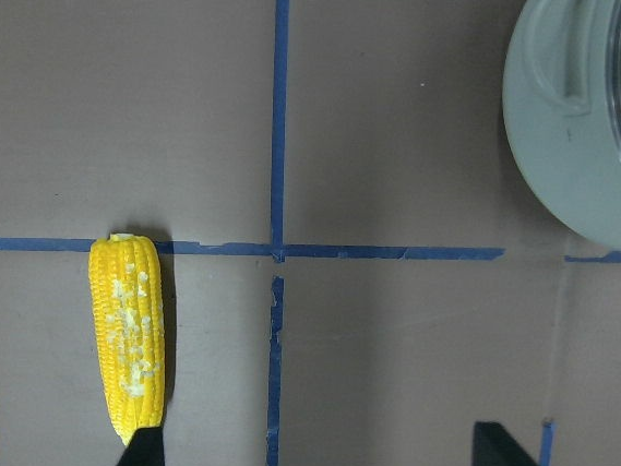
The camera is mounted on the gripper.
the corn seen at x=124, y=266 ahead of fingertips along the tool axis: 8.2 in
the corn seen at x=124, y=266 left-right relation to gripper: Left
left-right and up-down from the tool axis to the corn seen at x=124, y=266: Left: 4.8 in, up: 1.0 in
